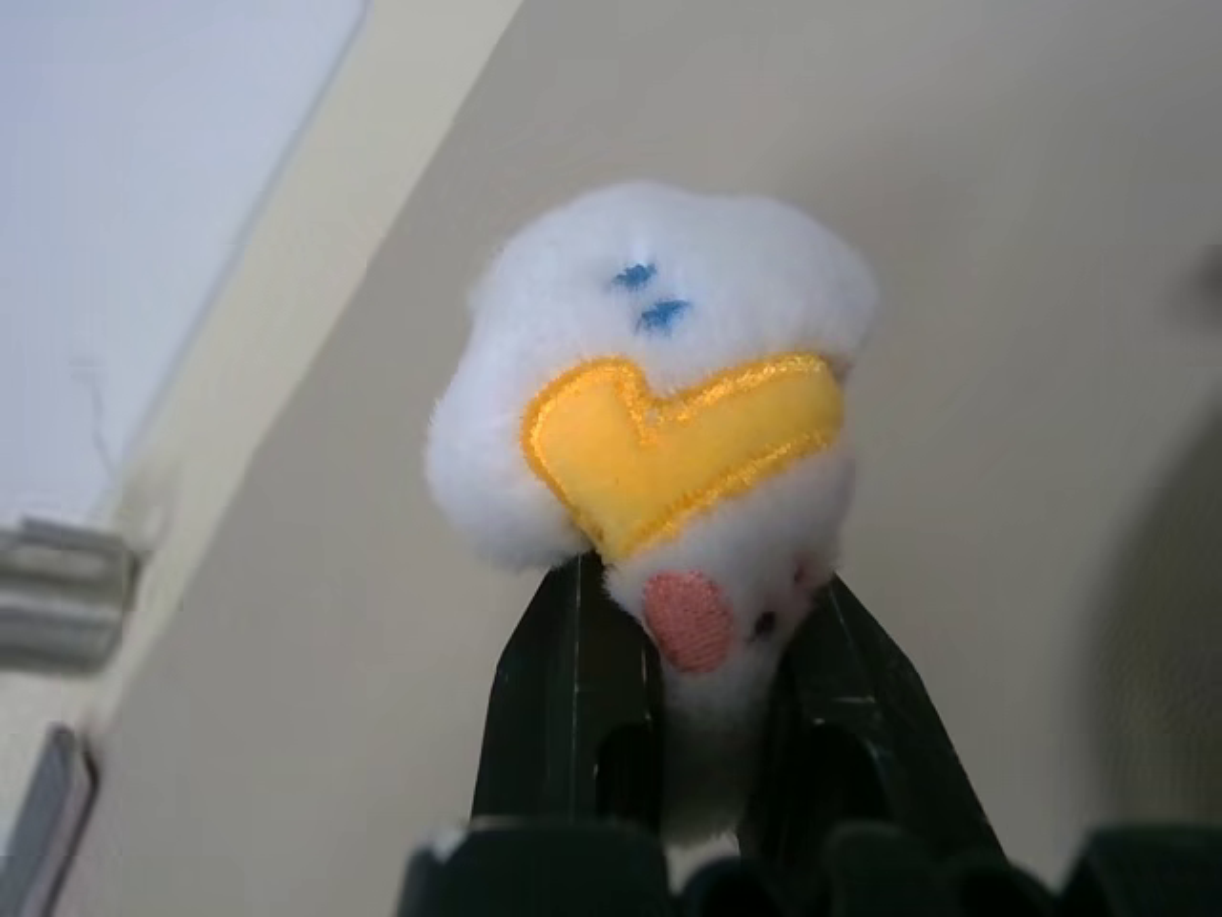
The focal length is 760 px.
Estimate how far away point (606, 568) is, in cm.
7.1
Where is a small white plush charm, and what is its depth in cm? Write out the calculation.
Pixel: (650, 363)
Edge pixels: (444, 394), (839, 530)
Size in pixels = sqrt((839 - 444)^2 + (530 - 394)^2) = 418 px
Actual size ≈ 4.2 cm
Distance from the camera = focal length * actual size / size in pixels = 760 * 4.2 / 418 = 7.6 cm
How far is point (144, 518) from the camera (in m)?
0.47
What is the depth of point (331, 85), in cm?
43.5
